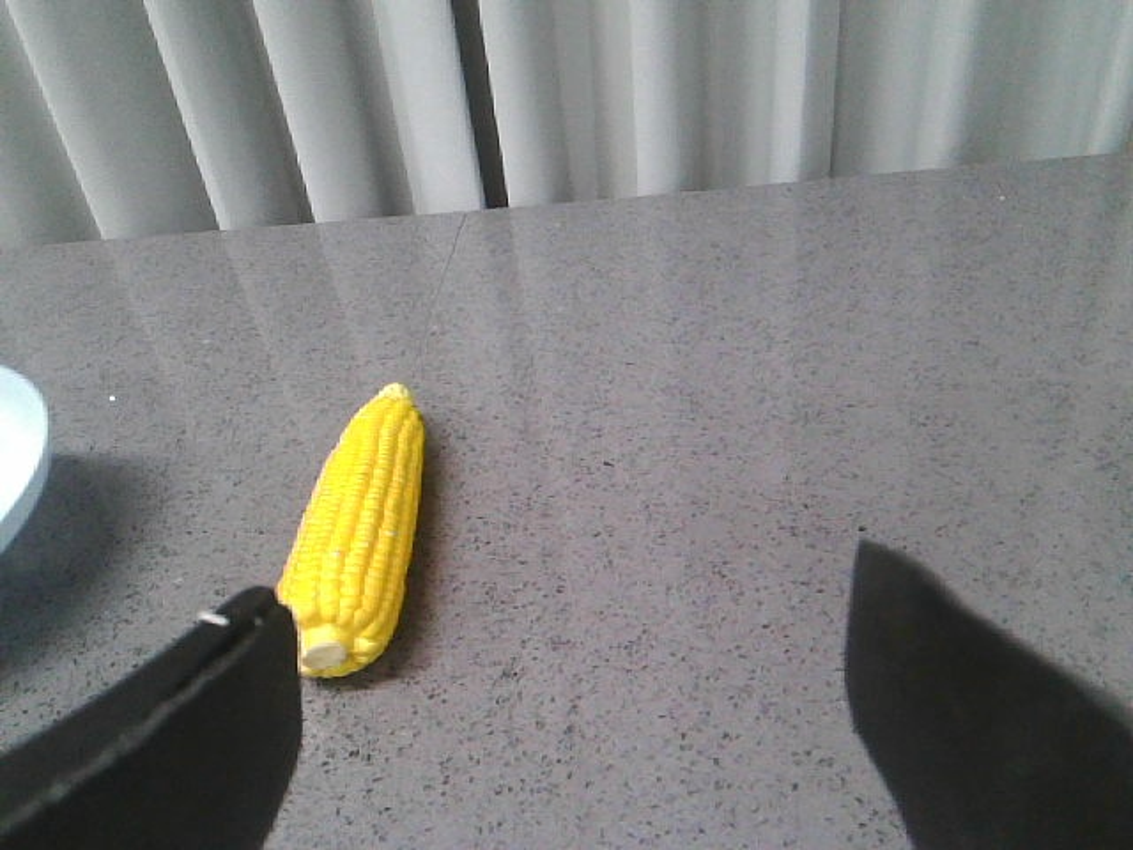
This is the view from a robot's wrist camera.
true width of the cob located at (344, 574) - 4.5 cm
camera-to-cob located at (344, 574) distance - 33.6 cm
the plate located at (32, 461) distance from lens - 37.6 cm
